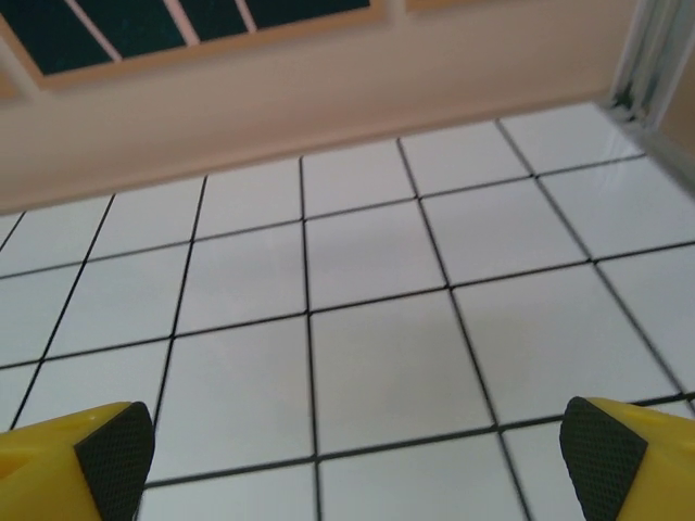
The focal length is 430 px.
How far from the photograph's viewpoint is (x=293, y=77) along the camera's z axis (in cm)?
41.7

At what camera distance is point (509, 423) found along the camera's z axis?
232 mm

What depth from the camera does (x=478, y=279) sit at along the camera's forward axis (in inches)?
11.87

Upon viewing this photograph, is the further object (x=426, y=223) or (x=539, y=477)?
(x=426, y=223)

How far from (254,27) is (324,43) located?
6.4 cm

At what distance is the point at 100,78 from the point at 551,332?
0.441 m

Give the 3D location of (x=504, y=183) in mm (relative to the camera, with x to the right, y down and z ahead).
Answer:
(134, -69, 365)

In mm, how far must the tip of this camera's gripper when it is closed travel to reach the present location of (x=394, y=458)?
155

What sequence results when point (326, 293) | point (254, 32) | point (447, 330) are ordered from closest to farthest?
point (447, 330), point (326, 293), point (254, 32)

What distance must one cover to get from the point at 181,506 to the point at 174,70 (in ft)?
1.201

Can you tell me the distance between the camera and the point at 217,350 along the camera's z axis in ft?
0.968

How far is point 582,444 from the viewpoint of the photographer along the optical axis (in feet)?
0.280

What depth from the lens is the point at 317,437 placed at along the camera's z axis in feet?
0.798

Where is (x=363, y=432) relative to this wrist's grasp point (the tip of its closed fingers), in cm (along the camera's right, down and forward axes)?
(0.7, 6.0, 14.9)

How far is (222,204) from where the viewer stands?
1.330 ft

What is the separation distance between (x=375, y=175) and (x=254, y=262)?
0.140 metres

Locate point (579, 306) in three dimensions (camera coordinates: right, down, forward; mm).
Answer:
(150, 27, 274)

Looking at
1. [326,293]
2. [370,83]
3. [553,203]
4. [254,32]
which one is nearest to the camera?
[326,293]

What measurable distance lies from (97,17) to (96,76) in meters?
0.053

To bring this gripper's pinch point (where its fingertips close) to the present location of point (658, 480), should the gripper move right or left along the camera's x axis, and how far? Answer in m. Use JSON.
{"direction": "right", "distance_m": 0.046}

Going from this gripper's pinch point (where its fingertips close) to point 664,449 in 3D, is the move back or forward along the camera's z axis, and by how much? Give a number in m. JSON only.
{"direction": "back", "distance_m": 0.027}

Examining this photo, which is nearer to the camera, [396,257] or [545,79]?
[396,257]

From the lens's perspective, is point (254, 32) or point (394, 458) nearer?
point (394, 458)

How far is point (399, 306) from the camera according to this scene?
296mm

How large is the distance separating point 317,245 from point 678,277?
252 mm

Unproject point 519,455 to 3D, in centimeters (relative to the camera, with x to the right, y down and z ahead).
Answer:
(9.0, 9.9, 22.1)

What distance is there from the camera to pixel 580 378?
0.797ft
